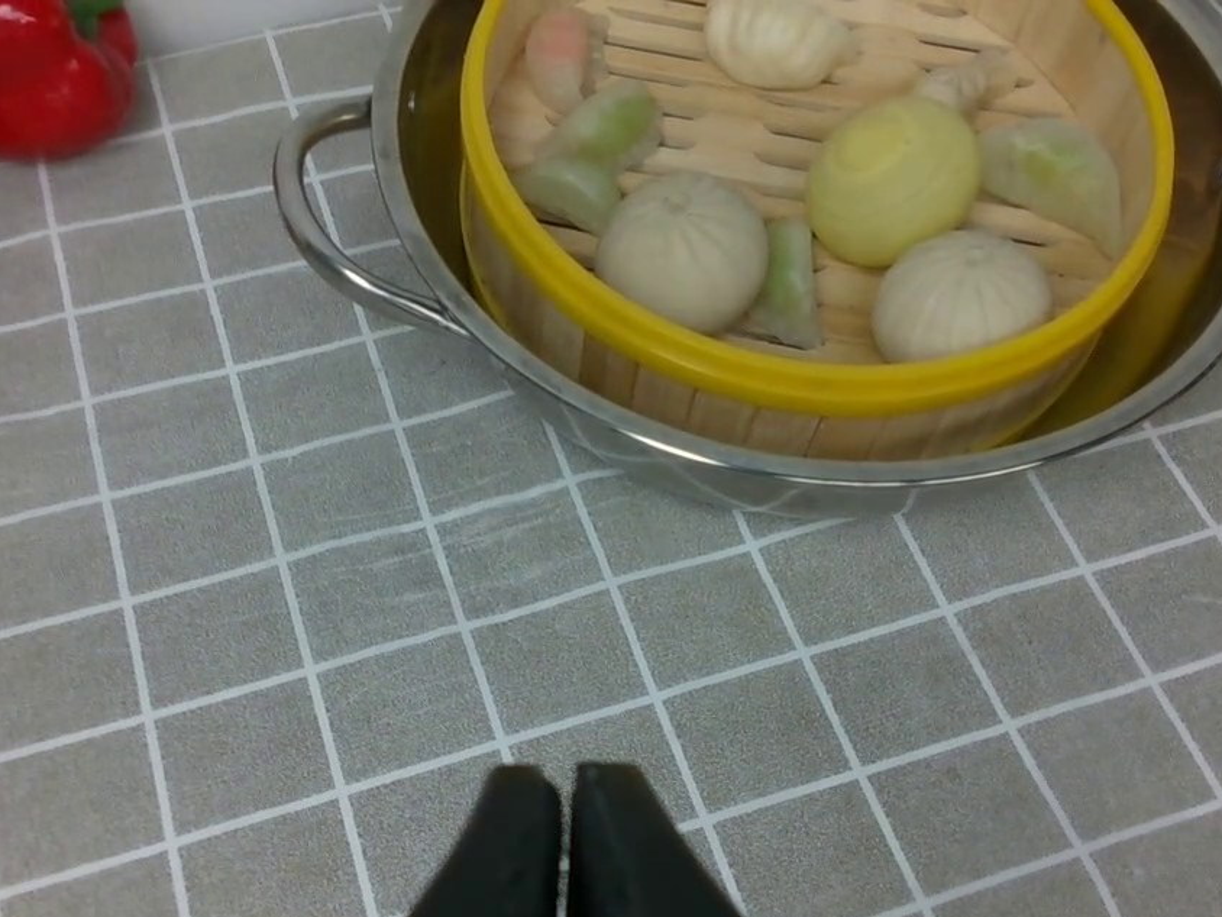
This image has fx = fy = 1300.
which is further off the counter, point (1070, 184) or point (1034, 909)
Point (1070, 184)
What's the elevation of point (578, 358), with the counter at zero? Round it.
About 5 cm
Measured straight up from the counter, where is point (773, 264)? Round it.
About 5 cm
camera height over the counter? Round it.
About 35 cm
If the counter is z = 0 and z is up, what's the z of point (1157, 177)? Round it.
About 7 cm
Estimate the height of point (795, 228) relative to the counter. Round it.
About 5 cm
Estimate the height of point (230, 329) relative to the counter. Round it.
About 0 cm
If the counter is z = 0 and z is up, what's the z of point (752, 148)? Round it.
About 4 cm
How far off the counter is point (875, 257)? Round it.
About 5 cm
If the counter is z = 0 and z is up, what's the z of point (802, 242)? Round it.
About 5 cm
